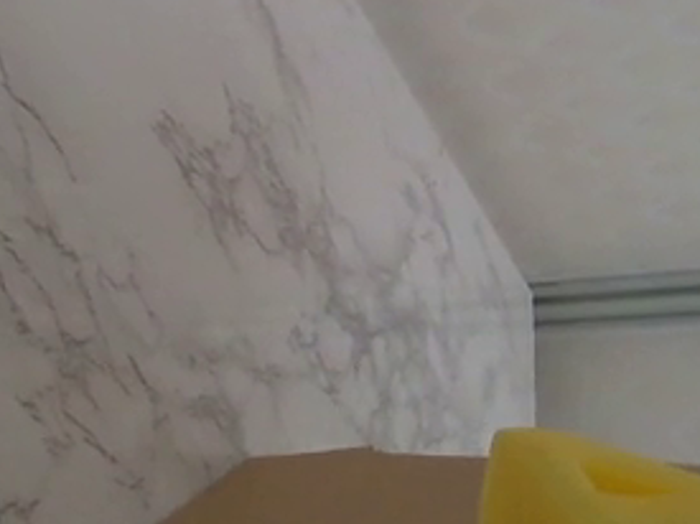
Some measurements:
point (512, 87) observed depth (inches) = 25.0
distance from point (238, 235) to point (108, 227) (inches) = 3.3
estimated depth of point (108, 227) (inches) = 11.3
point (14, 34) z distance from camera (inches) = 10.0
